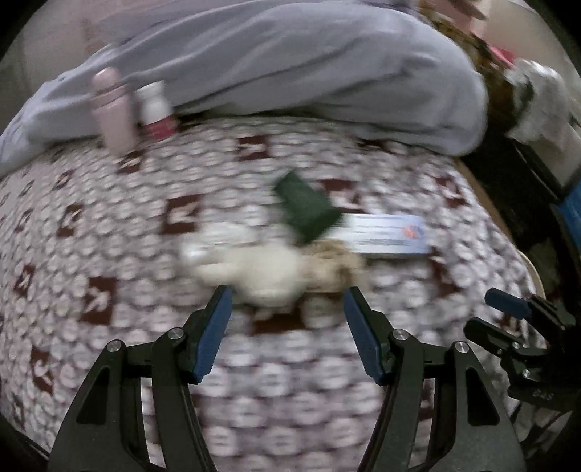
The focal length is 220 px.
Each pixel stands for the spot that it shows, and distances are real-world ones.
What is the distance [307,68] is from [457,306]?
0.346m

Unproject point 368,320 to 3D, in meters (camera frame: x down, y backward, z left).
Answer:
(0.035, -0.086, -0.034)

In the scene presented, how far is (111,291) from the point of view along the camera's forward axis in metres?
0.179

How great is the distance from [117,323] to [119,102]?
1.075ft

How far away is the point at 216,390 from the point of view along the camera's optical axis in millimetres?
142

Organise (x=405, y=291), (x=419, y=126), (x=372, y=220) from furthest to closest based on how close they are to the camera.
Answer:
1. (x=419, y=126)
2. (x=372, y=220)
3. (x=405, y=291)

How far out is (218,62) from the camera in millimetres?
243

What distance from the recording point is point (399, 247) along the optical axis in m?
0.201

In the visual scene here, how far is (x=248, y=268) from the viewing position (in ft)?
0.526

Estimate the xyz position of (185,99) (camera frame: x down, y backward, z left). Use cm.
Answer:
(-22.2, -28.3, 16.3)

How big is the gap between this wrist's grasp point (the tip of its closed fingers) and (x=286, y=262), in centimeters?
3.4

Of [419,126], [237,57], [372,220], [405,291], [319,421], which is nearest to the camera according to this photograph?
[319,421]

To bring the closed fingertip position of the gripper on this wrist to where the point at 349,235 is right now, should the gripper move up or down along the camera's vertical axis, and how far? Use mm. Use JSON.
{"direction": "up", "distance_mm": 37}

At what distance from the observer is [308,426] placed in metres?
0.126

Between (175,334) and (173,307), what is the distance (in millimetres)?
128

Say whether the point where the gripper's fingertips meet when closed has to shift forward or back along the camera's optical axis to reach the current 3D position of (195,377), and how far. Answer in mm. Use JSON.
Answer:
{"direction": "back", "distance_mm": 70}

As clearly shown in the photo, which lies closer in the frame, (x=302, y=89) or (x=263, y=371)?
(x=263, y=371)

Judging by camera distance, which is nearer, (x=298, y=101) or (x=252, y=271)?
(x=252, y=271)

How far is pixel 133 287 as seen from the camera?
0.615 feet

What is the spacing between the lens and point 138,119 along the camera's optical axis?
28.4 cm

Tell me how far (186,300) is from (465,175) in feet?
1.552

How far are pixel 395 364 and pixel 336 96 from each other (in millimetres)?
329

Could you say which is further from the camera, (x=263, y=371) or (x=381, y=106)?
(x=381, y=106)

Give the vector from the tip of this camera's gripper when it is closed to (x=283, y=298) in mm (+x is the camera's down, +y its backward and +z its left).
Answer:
(8, -25, 3)

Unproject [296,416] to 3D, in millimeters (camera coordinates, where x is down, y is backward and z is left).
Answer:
(138, -132, -7)

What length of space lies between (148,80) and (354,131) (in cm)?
35.1

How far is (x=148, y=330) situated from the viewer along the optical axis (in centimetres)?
16.5
